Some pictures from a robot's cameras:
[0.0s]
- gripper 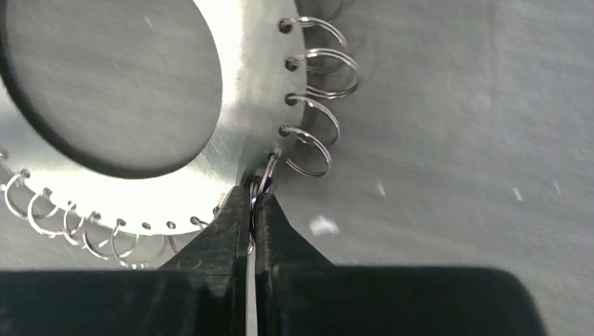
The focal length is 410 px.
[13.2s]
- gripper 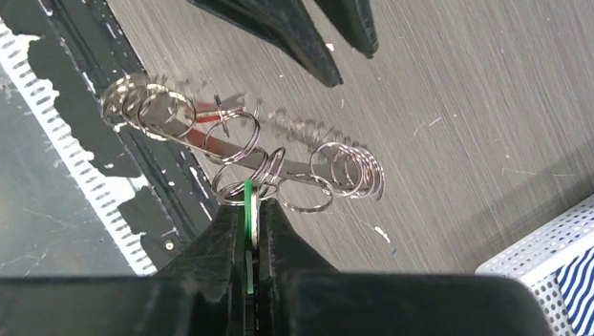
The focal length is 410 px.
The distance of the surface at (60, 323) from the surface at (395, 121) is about 48.4 cm.
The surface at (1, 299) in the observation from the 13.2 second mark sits 3.1 cm from the camera.
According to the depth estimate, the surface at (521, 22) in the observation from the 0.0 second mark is 11.9 cm from the camera.
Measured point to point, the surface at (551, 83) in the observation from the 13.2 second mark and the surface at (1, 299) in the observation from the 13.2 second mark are 59.3 cm apart.
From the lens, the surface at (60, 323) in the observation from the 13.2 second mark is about 3.0 cm away.
